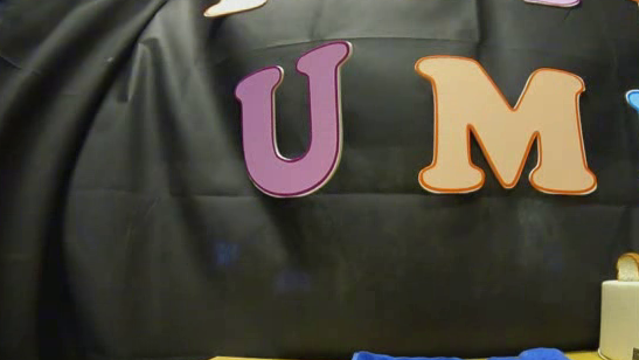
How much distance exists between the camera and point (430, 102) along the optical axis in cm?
68.2

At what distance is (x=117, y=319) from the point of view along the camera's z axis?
657mm

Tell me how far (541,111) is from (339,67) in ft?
1.254

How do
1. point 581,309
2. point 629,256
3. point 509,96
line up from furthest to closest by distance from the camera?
point 509,96 → point 581,309 → point 629,256

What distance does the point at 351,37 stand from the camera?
30.29 inches

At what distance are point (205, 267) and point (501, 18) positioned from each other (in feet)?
2.840

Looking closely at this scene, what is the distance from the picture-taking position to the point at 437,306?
2.010 feet

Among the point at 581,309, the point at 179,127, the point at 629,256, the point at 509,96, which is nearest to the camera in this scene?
the point at 629,256

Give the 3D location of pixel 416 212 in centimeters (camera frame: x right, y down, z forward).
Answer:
(16.9, 6.3, 64.5)

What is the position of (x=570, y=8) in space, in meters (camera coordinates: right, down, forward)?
(0.531, -0.539, 0.697)

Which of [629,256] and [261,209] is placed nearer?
[629,256]

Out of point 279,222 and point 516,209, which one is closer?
point 516,209

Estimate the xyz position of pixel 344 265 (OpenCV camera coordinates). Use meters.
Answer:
(0.043, 0.175, 0.668)

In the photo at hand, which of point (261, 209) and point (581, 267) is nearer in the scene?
point (581, 267)

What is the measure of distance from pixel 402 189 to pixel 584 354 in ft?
1.646

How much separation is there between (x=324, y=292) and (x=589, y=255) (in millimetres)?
510

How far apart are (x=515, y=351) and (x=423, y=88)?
23.60 inches

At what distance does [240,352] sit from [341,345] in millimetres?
219

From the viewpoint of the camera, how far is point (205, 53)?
2.824ft

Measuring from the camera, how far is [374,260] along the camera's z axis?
0.654m

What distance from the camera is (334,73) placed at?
2.037 feet

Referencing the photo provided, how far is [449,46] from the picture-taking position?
71.5 centimetres

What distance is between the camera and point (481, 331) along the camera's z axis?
1.914 ft
